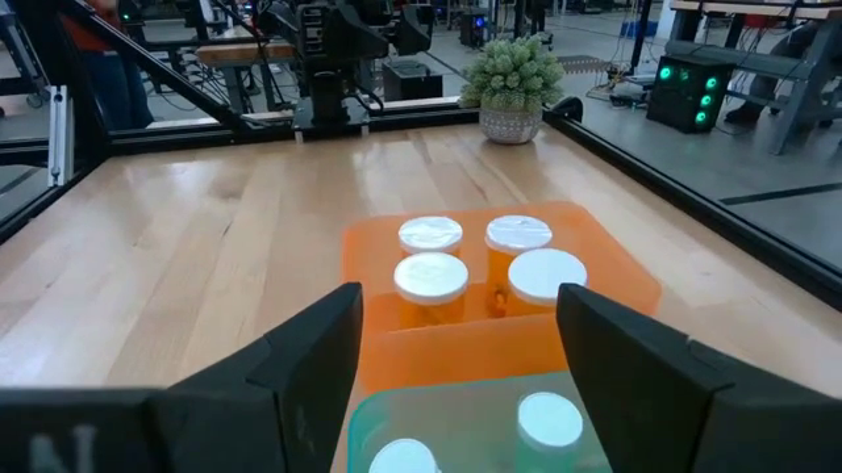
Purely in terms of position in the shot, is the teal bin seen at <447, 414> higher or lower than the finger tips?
lower
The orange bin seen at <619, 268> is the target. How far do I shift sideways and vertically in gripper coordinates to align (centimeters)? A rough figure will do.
12 cm to the right and 6 cm down
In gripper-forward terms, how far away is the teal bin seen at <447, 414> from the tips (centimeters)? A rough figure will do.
5 cm
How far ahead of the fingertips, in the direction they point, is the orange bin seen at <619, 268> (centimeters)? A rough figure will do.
15 cm
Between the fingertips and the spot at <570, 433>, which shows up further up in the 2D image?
the fingertips
